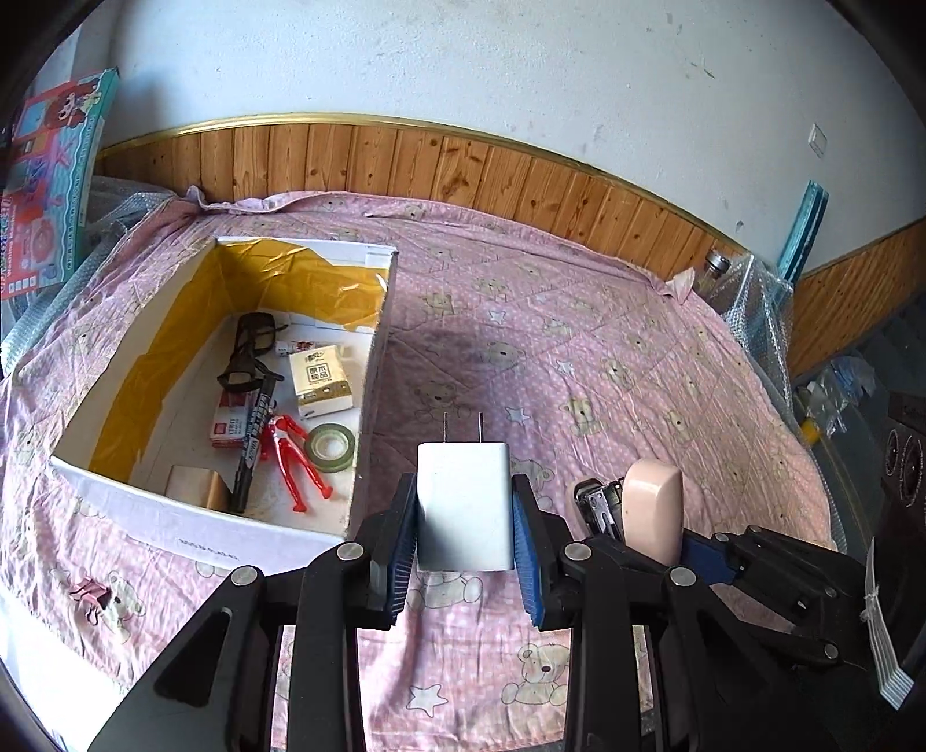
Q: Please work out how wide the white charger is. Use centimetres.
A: 2.9 cm
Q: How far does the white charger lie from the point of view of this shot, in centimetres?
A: 10.9 cm
